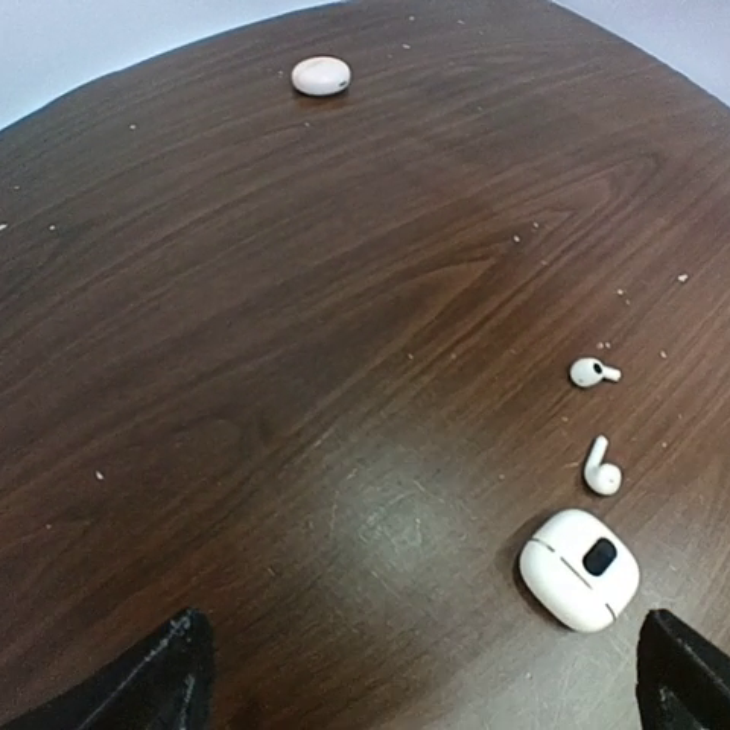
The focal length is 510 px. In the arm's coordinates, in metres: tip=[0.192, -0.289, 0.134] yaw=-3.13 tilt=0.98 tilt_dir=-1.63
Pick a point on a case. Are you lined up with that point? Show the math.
Case: pixel (572, 577)
Where the gripper would land if lowered vertically: (393, 654)
Gap right in the picture ≈ 0.073 m
Gap up in the picture ≈ 0.030 m
Picture right, in the arm's axes = (cos(yaw), sin(yaw)) = (cos(-3.13), sin(-3.13)) = (-1.000, -0.012)
Picture up, in the arm's axes = (-sin(yaw), cos(yaw)) = (0.012, -1.000)
Move = gap right × picture right + gap up × picture up = 0.073 × (-1.000, -0.012) + 0.030 × (0.012, -1.000) = (-0.073, -0.031) m
Target = tip + move = (0.192, -0.289) + (-0.073, -0.031) = (0.119, -0.320) m
Distance to move = √((-0.073)² + (-0.031)²) = 0.079 m
Lined up (within 0.02 m)? 0.079 ≥ 0.02, so no
